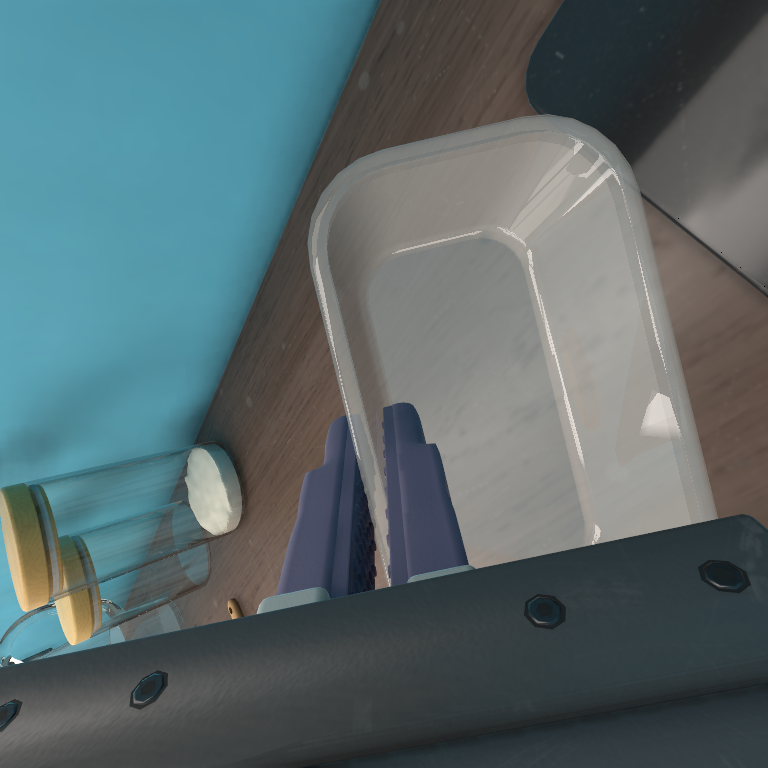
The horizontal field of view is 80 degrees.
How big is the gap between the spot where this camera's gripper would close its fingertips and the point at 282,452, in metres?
0.265

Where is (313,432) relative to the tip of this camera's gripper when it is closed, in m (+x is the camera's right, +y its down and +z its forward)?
(-0.054, 0.022, 0.211)

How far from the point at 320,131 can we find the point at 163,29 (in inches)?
4.33

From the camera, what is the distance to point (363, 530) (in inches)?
4.22

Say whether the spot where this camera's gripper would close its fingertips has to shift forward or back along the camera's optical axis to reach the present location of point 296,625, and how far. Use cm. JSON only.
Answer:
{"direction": "back", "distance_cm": 9.1}

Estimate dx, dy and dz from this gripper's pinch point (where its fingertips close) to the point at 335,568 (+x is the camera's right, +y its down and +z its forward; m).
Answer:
(-0.007, 0.018, -0.065)

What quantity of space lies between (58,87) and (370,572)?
267mm

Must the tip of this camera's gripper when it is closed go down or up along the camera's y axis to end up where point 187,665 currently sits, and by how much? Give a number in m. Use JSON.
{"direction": "down", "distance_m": 0.020}

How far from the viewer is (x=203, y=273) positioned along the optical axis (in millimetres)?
352

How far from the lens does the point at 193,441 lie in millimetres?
537

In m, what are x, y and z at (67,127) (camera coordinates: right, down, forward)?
(-0.162, -0.131, 0.233)

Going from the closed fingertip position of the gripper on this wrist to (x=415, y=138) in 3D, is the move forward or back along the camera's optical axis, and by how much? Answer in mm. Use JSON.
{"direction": "forward", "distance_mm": 106}

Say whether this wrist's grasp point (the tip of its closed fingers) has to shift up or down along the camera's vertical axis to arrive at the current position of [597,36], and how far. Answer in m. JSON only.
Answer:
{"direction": "up", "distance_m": 0.149}

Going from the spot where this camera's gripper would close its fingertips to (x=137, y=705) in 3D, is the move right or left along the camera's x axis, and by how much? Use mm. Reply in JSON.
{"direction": "left", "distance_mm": 28}

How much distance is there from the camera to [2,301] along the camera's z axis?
0.933 ft

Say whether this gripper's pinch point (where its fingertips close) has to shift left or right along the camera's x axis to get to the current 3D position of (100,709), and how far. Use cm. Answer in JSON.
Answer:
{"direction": "left", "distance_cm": 3.4}

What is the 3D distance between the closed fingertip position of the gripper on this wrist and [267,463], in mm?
293

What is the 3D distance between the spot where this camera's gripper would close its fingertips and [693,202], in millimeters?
136

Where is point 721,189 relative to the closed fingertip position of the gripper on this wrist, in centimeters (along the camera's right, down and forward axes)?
(11.5, -8.2, 0.0)

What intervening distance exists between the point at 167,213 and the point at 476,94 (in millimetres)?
204
